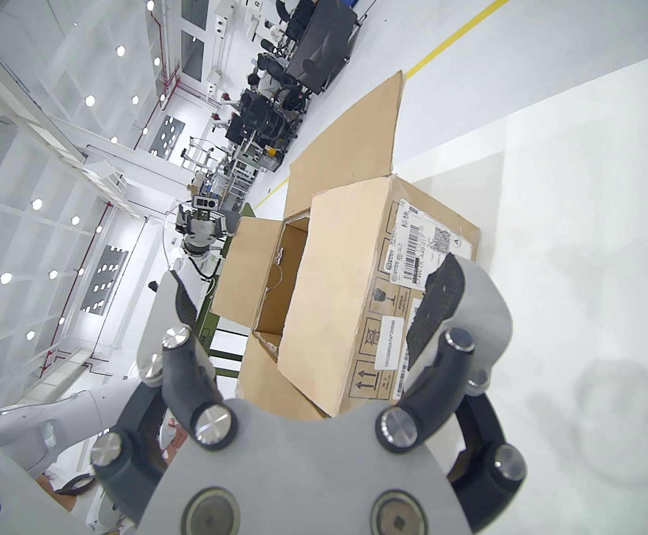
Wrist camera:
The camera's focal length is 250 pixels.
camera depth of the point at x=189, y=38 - 16 ft
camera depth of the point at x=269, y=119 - 11 ft
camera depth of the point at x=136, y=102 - 16 ft
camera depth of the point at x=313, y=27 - 9 ft
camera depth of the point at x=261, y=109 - 11 ft
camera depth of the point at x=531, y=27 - 3 ft
